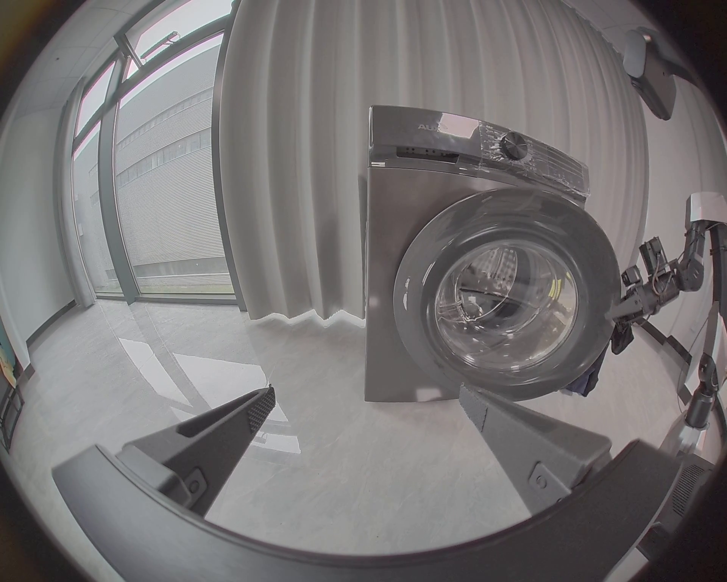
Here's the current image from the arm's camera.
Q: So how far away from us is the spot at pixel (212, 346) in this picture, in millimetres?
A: 876mm
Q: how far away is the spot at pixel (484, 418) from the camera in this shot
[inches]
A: 2.8in
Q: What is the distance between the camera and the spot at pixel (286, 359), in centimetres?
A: 84.9cm
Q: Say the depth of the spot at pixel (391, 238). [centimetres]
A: 39.6cm
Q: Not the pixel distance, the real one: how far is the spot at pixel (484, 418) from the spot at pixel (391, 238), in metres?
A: 0.364m
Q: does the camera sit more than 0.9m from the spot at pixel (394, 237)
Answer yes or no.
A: no
